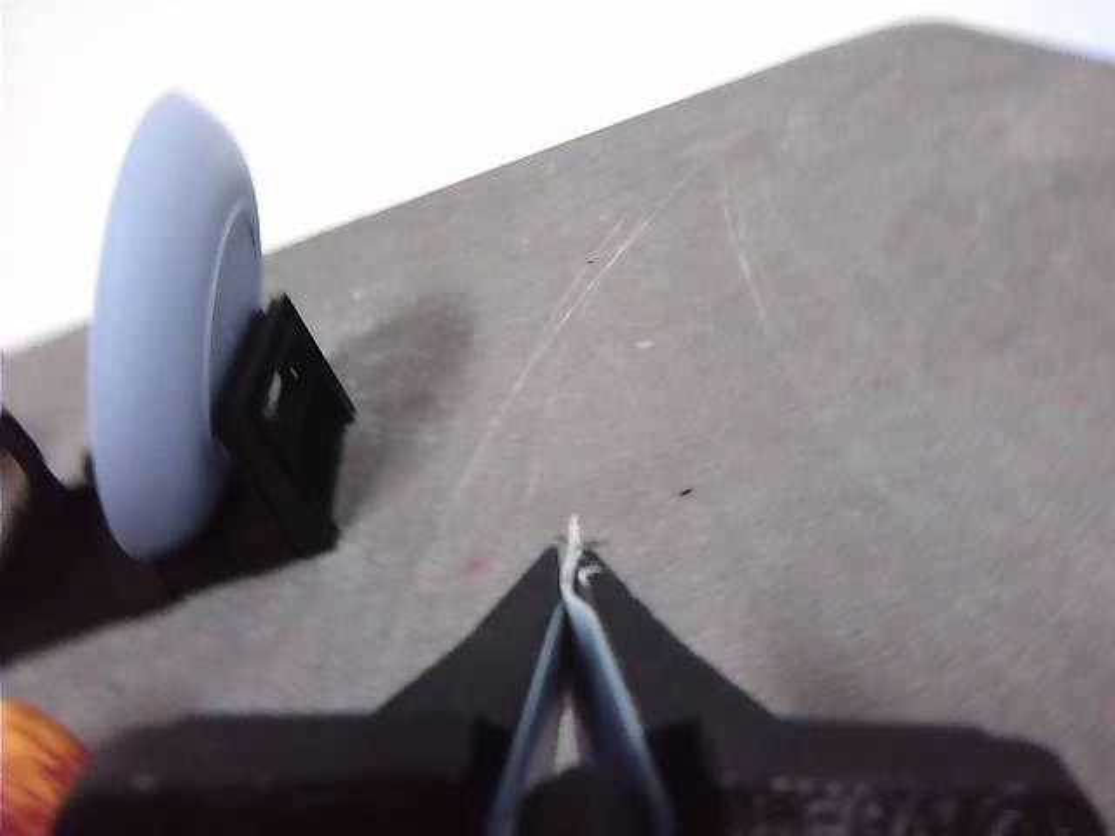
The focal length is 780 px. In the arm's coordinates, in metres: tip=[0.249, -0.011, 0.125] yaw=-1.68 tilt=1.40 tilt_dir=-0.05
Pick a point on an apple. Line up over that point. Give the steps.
Apple: pixel (32, 760)
Going straight down, the gripper lands: below the picture
Offset right in the picture ≈ -0.191 m
Offset up in the picture ≈ 0.044 m
Picture right, in the arm's axes = (cos(yaw), sin(yaw)) = (cos(-1.68), sin(-1.68)) = (-0.109, -0.994)
Picture up, in the arm's axes = (-sin(yaw), cos(yaw)) = (0.994, -0.109)
Move = offset right × picture right + offset up × picture up = -0.191 × (-0.109, -0.994) + 0.044 × (0.994, -0.109) = (0.065, 0.185) m
New position = tip + move = (0.249, -0.011) + (0.065, 0.185) = (0.314, 0.174) m
Distance to move = √(0.065² + 0.185²) = 0.196 m
Lined up to begin with (within 0.02 m)? 0.196 ≥ 0.02, so no
